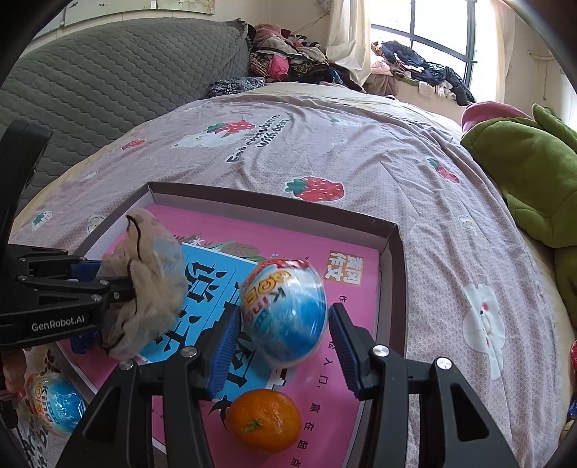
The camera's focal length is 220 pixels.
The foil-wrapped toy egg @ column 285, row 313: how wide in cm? 4.5cm
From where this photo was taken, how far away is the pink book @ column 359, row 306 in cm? 15.8cm
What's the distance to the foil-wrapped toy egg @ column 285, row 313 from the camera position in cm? 9.7cm
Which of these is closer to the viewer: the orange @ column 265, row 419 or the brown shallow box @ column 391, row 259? The orange
